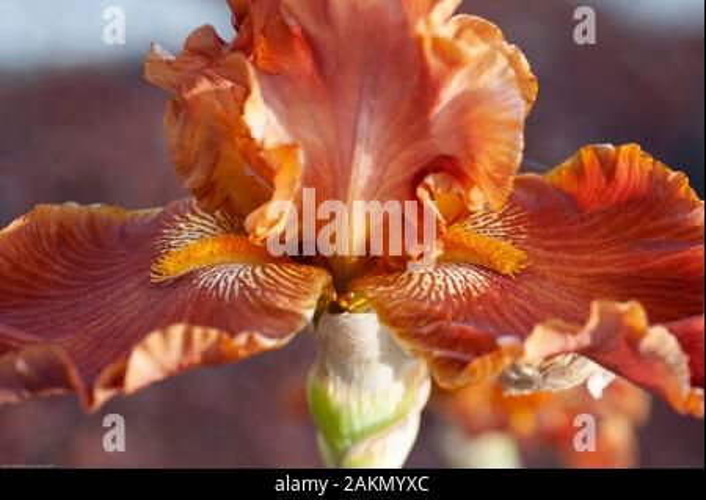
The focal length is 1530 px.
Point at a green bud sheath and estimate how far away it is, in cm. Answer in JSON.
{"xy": [364, 392], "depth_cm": 31.0}
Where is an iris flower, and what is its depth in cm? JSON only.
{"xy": [543, 427], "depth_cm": 55.3}
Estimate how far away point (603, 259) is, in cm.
32.2
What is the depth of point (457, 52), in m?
0.293
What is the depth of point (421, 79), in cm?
30.0
